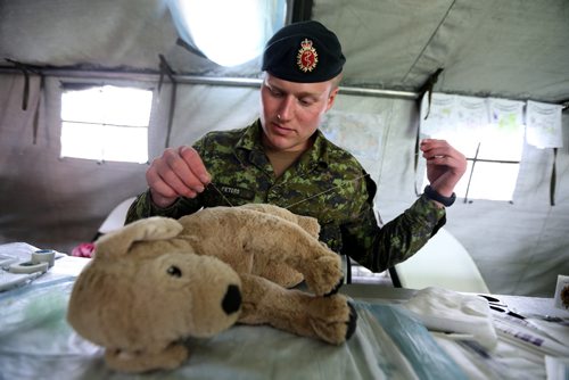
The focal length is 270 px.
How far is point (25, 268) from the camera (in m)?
0.70
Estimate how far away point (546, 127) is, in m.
2.04
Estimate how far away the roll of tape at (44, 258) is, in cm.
75.7
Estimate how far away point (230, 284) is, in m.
0.35
